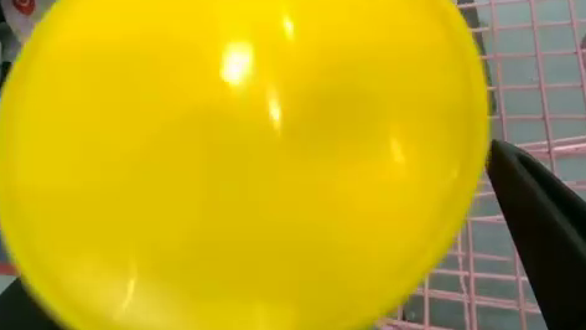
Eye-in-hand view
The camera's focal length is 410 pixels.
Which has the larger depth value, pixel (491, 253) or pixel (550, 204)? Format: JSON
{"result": "pixel (491, 253)"}
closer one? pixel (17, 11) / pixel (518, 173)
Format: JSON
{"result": "pixel (518, 173)"}
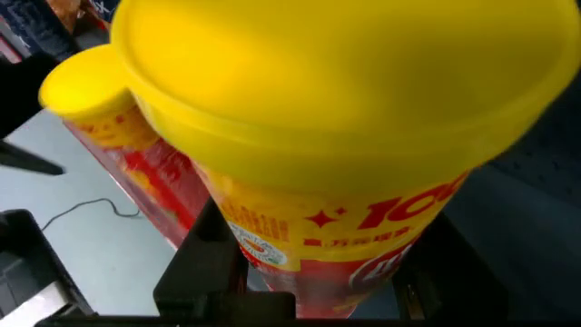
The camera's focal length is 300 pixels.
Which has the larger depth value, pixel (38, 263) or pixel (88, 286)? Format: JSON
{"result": "pixel (88, 286)"}
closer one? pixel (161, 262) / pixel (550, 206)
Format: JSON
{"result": "pixel (550, 206)"}
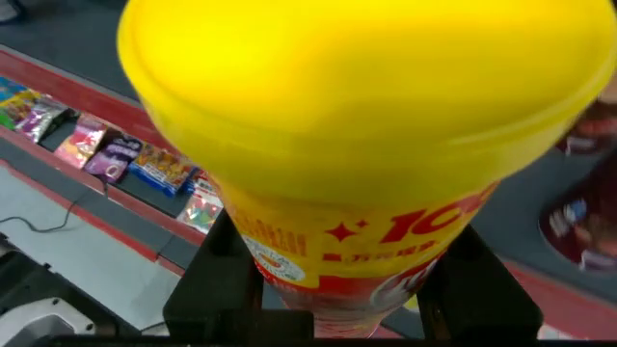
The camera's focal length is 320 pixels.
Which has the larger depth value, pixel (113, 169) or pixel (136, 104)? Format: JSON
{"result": "pixel (113, 169)"}
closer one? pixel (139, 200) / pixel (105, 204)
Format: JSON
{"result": "pixel (139, 200)"}
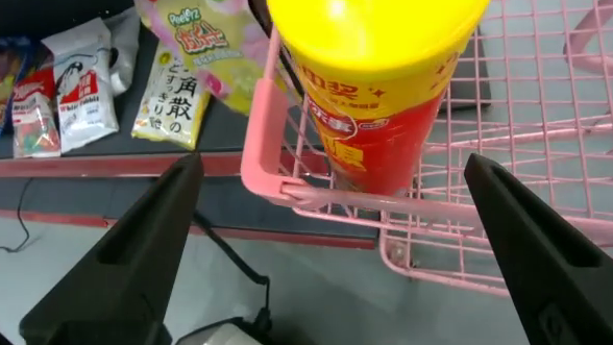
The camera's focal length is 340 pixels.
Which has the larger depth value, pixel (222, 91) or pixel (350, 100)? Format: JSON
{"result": "pixel (222, 91)"}
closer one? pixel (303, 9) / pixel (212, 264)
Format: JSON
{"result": "pixel (303, 9)"}
